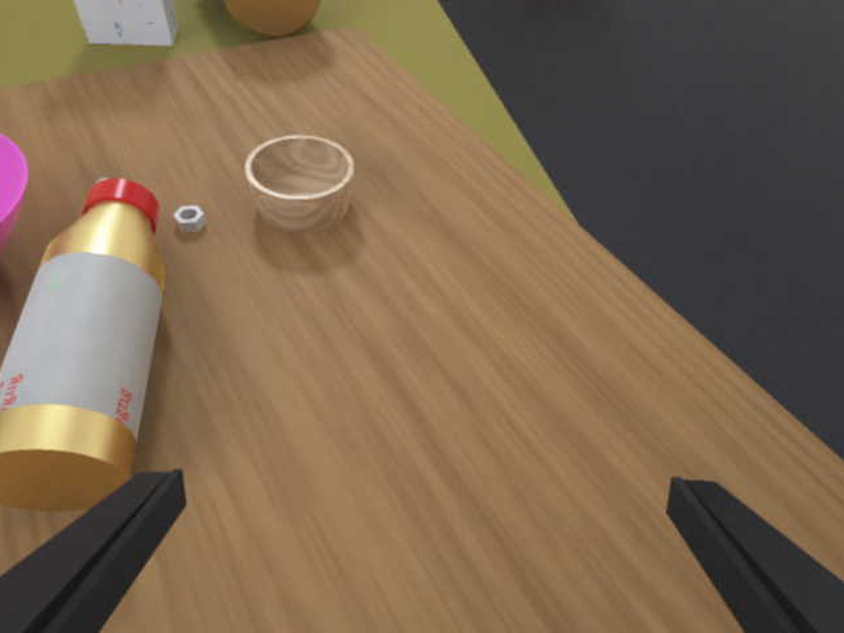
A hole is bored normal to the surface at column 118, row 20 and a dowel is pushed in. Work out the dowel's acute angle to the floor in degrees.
roughly 0°
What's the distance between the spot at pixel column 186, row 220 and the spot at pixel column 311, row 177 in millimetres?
roughly 74 millimetres
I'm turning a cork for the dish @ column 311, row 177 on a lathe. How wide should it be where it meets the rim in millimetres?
roughly 50 millimetres
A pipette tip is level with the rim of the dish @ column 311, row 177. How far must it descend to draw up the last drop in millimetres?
roughly 21 millimetres
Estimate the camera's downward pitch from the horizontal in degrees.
roughly 50°
